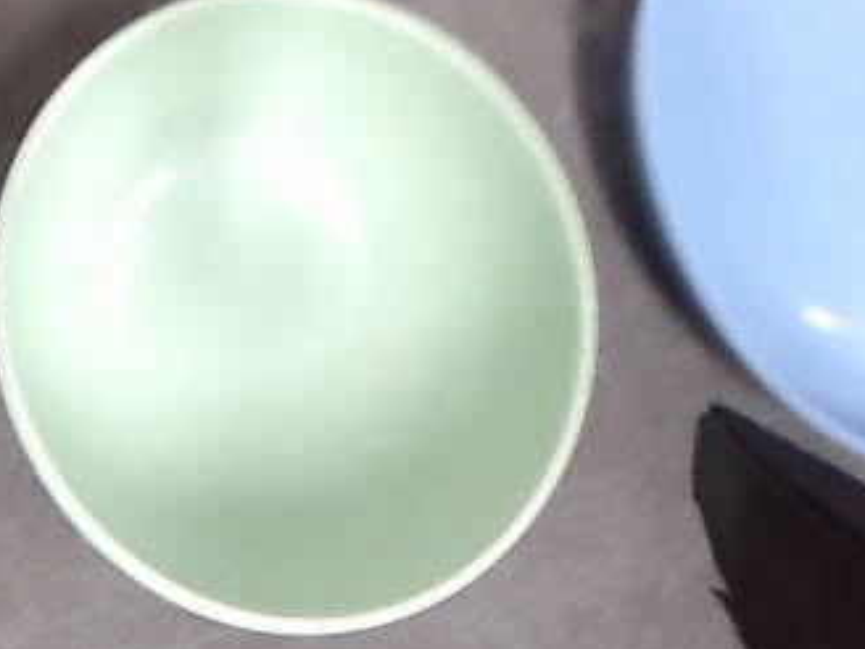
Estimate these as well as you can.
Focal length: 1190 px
(1) How far is the blue plate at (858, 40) displaced sideways from the gripper fingers?
Solution: right by 189 millimetres
(2) From fingertips to the green bowl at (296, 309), what's the distance?
Solution: around 180 millimetres
(3) What depth does the camera see the blue plate at?
Solution: around 383 millimetres
